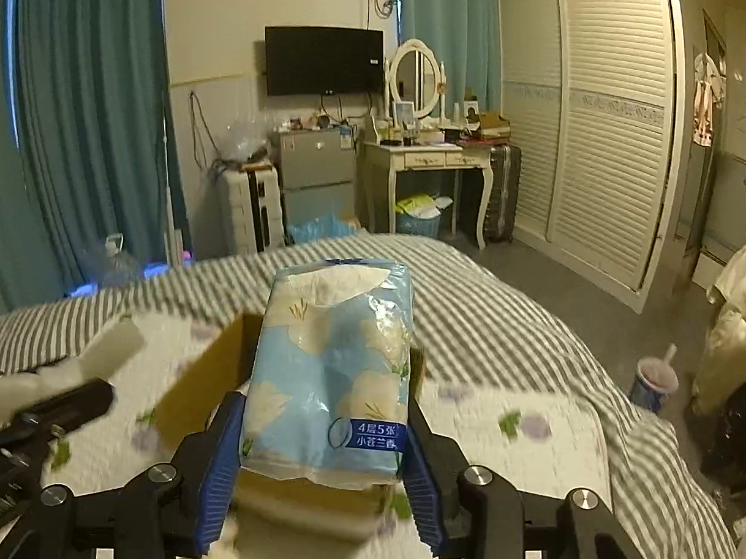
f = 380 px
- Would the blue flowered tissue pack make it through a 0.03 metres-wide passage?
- nope
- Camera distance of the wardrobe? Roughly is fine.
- 1.5 metres
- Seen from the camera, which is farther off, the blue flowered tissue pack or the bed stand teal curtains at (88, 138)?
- the bed stand teal curtains
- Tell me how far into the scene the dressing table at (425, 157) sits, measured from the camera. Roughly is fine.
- 2.0 metres
